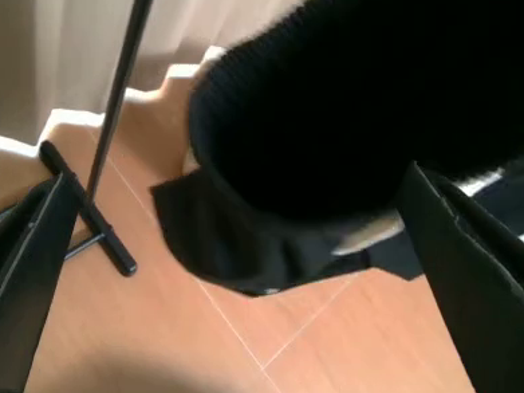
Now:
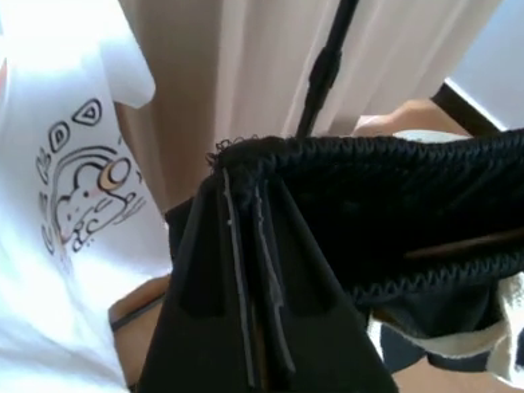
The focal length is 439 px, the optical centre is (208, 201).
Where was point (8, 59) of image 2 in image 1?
out of view
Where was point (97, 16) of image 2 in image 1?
out of view
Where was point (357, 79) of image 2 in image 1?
out of view
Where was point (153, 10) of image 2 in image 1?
out of view
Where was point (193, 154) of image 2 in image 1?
[8, 43]
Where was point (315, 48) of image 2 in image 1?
out of view
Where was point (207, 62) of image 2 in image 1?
out of view
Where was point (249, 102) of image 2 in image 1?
out of view
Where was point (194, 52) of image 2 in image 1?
out of view
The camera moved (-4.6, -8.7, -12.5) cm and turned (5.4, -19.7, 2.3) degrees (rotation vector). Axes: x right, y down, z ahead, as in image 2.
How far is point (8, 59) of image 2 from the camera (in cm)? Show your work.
Same point in image 1: out of view, so can't triangulate
Estimated depth ≈ 31.0 cm
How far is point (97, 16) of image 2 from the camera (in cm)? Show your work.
Same point in image 1: out of view, so can't triangulate
Estimated depth ≈ 47.9 cm
